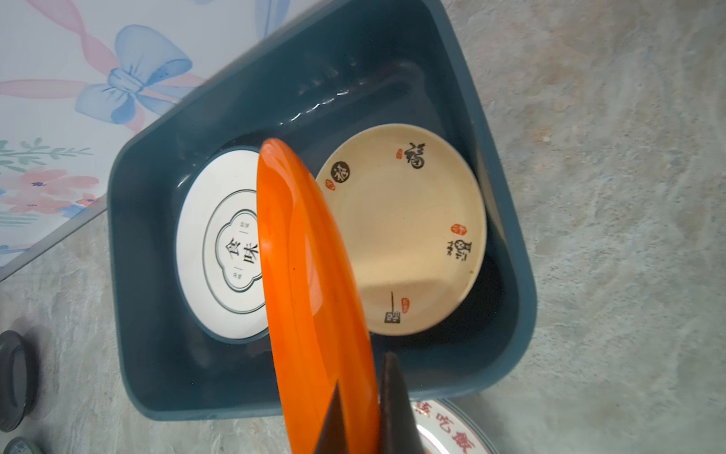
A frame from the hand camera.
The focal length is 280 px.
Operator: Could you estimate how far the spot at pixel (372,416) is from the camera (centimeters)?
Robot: around 7.0 centimeters
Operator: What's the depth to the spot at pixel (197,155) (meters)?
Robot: around 0.304 meters
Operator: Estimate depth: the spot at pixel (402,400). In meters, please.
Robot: around 0.076 meters
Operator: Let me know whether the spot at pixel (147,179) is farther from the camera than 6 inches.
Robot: yes
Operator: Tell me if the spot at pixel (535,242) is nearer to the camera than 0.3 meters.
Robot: yes
